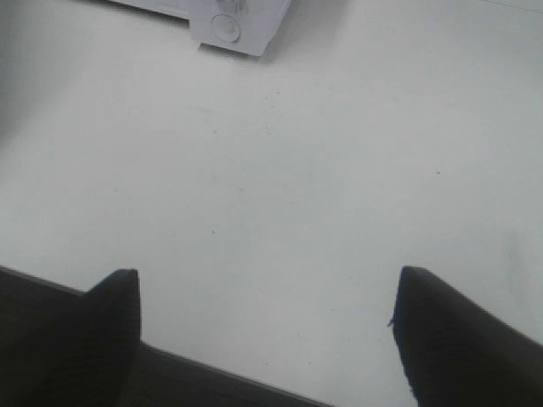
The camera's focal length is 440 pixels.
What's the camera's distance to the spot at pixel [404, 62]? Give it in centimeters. About 57.0 centimeters.
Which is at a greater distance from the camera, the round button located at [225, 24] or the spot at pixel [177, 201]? The round button located at [225, 24].
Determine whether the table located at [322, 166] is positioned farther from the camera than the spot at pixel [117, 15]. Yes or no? No.
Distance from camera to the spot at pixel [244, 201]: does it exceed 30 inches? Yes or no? No.
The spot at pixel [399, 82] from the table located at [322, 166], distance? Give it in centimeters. About 17.0 centimeters.
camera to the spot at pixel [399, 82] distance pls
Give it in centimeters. About 54.9 centimeters.
